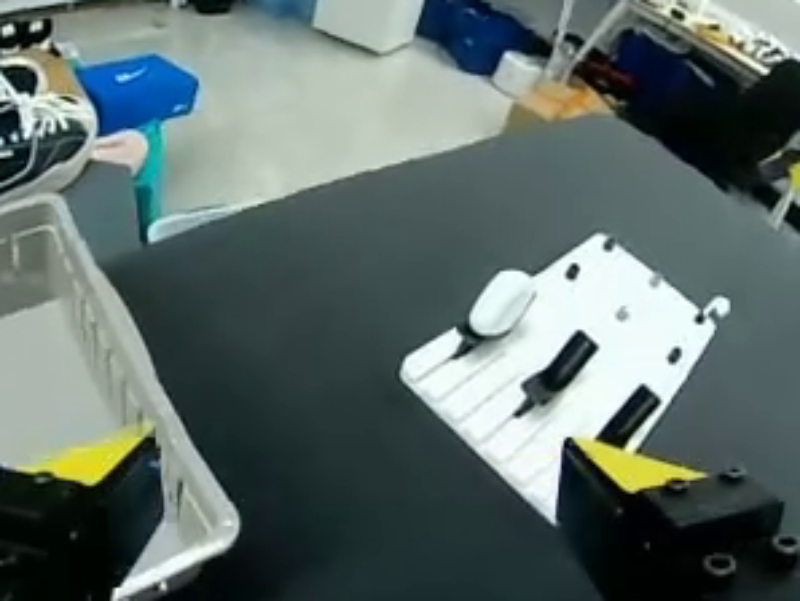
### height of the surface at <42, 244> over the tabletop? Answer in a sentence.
Relative to the tabletop, the height of the surface at <42, 244> is 4.7 centimeters.

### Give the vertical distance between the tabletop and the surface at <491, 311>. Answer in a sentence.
The surface at <491, 311> is 4.8 centimeters above the tabletop.

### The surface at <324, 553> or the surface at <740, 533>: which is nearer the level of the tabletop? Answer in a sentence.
The one that's lower is the surface at <324, 553>.

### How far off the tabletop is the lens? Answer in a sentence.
The camera is 29.6 centimeters above the tabletop.

